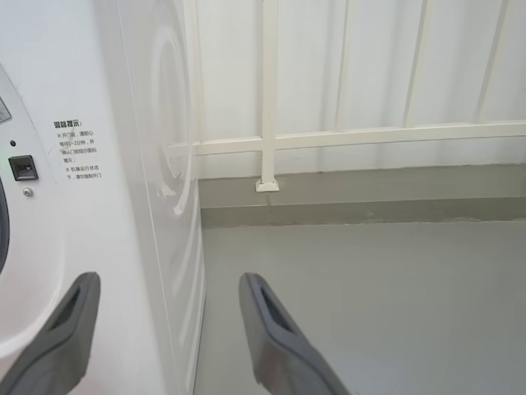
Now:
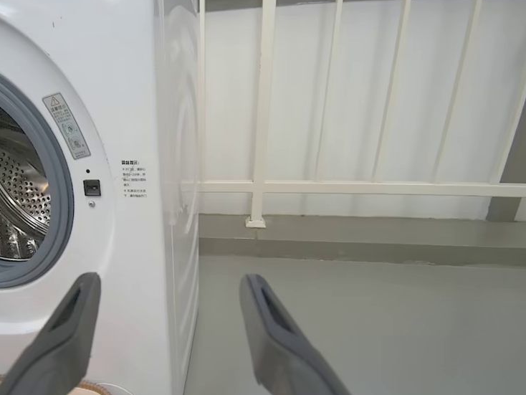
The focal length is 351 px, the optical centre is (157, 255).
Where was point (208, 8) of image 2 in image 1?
out of view
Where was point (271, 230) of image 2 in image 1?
[285, 193]
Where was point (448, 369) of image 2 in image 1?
[514, 355]
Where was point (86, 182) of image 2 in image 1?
[13, 160]
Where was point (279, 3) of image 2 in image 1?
out of view
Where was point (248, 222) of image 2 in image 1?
[258, 186]
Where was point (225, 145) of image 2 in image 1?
[226, 97]
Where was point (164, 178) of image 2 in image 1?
[126, 145]
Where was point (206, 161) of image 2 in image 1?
[206, 118]
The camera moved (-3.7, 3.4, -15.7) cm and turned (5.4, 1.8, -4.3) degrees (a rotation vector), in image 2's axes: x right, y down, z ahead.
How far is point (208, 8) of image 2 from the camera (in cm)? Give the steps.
Match in image 1: out of view, so can't triangulate
Depth by eye ≈ 120.8 cm
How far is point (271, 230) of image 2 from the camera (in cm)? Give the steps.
Match in image 1: (285, 193)
Lens distortion: small
Without the rotation = (285, 193) rotated by (-5.4, -1.8, 4.3) degrees = (274, 236)
Shift in y = 236 - 230 = 6 px, too small to triangulate
Depth by eye ≈ 137.3 cm
